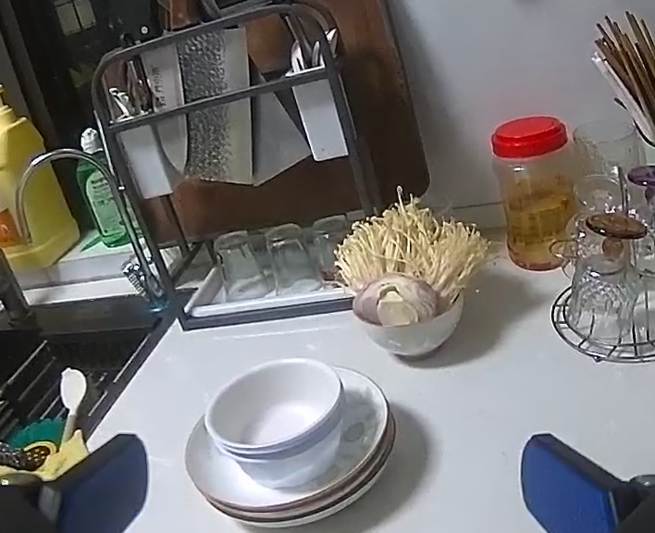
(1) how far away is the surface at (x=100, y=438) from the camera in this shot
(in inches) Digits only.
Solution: 28.3
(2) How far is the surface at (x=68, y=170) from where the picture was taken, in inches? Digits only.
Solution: 45.7
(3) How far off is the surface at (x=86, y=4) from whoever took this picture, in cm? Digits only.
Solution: 104.6
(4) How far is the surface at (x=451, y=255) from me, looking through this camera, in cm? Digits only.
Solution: 69.6
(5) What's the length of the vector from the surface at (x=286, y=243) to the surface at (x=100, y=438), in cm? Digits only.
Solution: 34.4
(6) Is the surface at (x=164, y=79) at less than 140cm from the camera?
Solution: Yes.
